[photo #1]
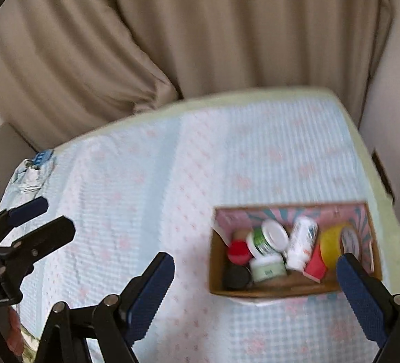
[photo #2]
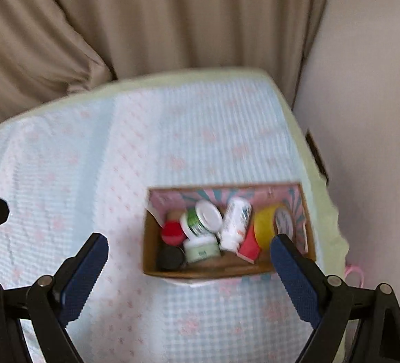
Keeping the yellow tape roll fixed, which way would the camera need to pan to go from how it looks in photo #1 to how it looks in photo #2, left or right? right
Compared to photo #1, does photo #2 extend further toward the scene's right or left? right
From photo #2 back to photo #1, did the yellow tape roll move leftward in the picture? no
